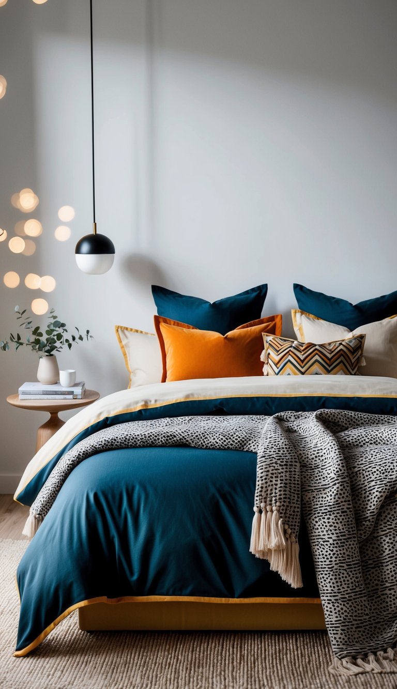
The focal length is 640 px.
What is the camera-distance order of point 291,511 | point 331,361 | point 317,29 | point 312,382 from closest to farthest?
point 291,511 → point 312,382 → point 331,361 → point 317,29

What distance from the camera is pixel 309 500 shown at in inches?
73.8

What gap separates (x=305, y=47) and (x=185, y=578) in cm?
287

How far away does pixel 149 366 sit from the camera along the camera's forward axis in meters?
3.25

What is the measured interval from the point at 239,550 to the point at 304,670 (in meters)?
0.38

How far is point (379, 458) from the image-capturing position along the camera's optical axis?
1.92 m

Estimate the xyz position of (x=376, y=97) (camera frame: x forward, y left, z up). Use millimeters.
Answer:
(3482, -975, 1352)

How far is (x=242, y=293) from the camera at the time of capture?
3.48 metres

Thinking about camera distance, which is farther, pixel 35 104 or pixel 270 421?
pixel 35 104

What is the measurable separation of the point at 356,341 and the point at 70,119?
197cm

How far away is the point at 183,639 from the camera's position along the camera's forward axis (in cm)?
198

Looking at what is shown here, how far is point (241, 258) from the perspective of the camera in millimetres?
3580

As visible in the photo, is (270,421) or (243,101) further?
(243,101)

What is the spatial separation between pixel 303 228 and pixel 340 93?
751 mm

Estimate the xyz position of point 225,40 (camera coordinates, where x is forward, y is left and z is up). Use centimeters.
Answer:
(346, -14, 165)

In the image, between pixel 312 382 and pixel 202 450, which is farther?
pixel 312 382

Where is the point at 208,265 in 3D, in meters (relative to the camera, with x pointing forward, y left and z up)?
(3.59, -0.06, 0.44)

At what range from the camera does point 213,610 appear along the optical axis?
194 centimetres

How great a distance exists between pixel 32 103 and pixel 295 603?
114 inches

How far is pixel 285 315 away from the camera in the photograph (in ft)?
11.8

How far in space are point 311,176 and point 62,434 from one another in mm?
2071

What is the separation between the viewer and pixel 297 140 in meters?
3.52

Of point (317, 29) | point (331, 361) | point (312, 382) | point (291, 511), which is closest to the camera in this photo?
point (291, 511)
